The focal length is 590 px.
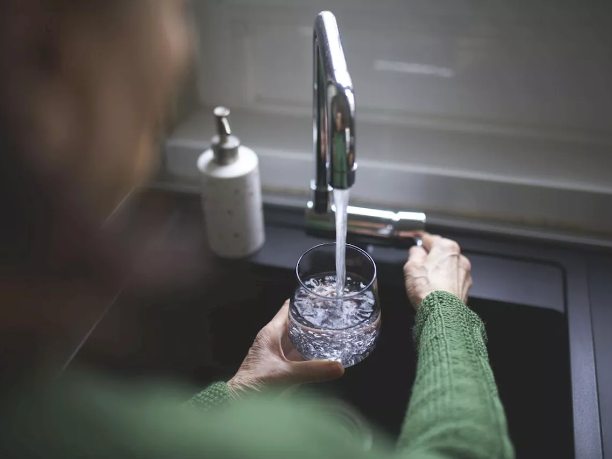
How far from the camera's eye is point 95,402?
1.90 ft

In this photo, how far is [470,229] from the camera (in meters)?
1.02

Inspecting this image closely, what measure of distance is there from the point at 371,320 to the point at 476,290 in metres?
0.26

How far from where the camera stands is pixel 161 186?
1117 millimetres

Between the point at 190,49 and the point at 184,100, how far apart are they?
98 mm

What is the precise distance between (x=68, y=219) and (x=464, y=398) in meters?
0.57

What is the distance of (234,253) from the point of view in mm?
955

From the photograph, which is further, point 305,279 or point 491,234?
point 491,234

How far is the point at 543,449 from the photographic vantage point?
0.81m

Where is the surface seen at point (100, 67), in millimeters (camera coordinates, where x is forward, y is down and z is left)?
(826, -227, 289)

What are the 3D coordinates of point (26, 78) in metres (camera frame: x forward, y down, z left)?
(0.68, -0.17, 0.32)

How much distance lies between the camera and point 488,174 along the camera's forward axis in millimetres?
1005

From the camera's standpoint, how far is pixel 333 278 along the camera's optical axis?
79cm

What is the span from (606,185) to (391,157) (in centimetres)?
36

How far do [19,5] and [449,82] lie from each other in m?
0.70

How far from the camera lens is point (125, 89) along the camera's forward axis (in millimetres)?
910

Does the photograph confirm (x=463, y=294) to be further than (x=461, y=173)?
No

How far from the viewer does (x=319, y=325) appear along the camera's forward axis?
72cm

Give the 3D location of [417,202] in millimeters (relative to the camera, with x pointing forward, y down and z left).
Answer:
(1050, -49, -199)

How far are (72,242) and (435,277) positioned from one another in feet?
1.69

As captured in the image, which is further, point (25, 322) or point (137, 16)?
point (137, 16)
